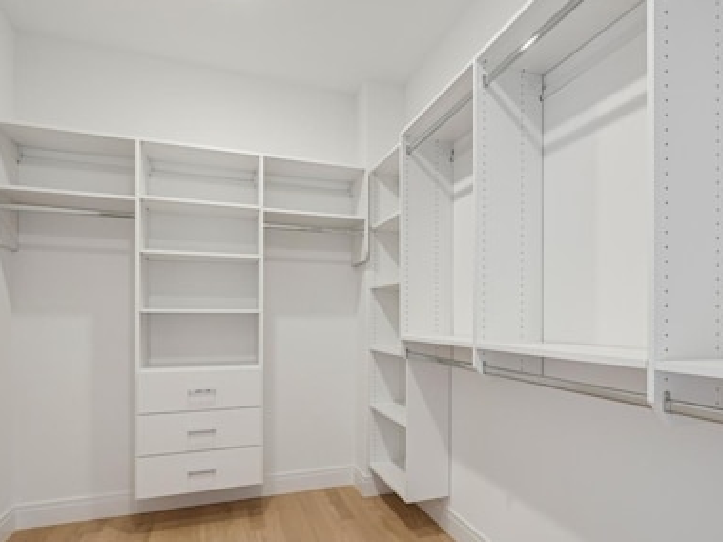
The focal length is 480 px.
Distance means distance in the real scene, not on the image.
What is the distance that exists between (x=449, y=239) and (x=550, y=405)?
1.10 m

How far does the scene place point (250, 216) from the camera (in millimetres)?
3188

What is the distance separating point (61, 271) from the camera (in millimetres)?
2987

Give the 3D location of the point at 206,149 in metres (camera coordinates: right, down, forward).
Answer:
(-0.84, -0.66, 2.94)

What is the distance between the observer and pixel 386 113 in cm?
332

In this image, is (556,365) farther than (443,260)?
No

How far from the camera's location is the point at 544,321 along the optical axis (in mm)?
1692

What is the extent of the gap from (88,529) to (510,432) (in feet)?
7.89

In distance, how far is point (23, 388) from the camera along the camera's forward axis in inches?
114

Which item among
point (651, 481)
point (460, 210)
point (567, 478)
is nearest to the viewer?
point (651, 481)

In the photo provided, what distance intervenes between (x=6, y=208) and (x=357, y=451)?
2415 mm

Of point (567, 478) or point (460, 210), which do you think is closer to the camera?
point (567, 478)

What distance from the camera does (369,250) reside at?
307 cm

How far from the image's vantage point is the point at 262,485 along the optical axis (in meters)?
3.04

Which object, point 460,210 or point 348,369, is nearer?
point 460,210

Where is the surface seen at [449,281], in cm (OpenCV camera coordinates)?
(48, 7, 249)

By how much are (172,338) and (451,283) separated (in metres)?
1.73

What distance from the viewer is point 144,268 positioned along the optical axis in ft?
9.92

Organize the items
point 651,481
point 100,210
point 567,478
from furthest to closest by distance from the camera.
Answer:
1. point 100,210
2. point 567,478
3. point 651,481

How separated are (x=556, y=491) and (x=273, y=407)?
6.64 ft

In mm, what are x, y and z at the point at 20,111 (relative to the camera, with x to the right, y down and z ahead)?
(-1839, -844, 3030)

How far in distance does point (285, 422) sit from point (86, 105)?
221 centimetres

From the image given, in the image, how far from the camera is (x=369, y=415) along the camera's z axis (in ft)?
9.80
